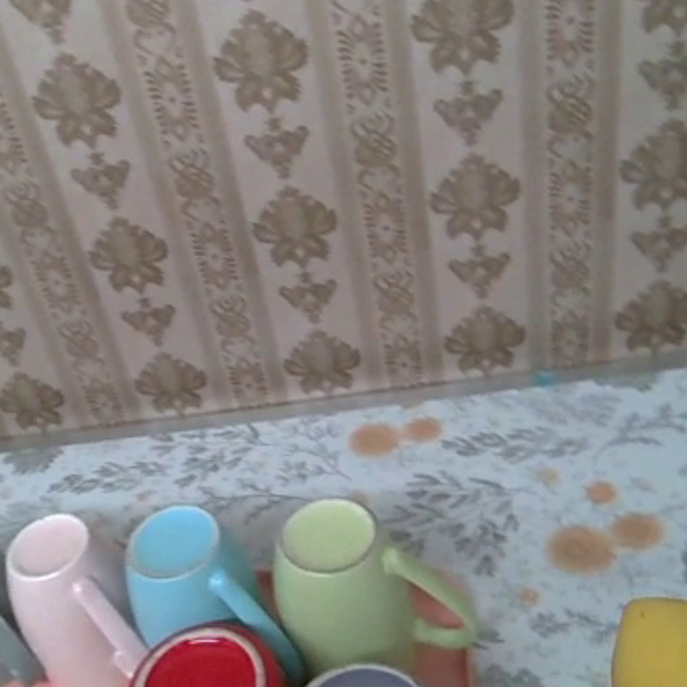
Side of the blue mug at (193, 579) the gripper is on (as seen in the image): right
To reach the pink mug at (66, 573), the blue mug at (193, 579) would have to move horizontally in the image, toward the left.
